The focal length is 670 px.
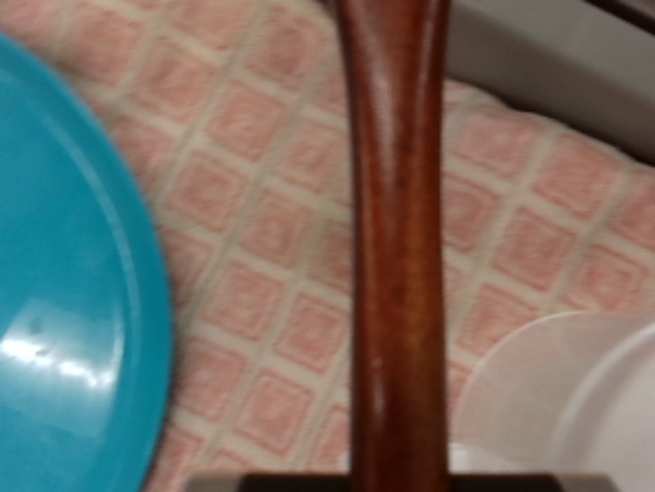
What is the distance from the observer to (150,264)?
17.0cm

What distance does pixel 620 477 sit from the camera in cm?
10.1

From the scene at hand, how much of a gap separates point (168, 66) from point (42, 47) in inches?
1.27

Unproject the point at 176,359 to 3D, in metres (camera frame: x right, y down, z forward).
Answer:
(-0.039, 0.030, 0.177)

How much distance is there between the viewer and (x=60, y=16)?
6.96 inches

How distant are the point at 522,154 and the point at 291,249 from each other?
0.215 feet

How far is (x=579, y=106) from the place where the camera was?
0.173 m

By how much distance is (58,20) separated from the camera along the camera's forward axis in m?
0.177

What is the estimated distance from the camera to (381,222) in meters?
0.079

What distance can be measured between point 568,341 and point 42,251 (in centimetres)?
12.9

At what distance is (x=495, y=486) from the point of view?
8.2 centimetres

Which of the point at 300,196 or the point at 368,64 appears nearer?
the point at 368,64

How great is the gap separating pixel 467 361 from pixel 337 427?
3.8 cm

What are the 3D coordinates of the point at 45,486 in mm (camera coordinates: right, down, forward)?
(-71, 61, 172)

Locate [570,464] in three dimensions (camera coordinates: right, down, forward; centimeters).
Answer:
(3.7, 3.3, 10.2)

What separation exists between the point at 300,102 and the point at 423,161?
0.111 metres

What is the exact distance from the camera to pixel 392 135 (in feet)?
0.257

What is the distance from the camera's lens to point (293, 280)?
0.595 ft

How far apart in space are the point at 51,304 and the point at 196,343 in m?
0.038
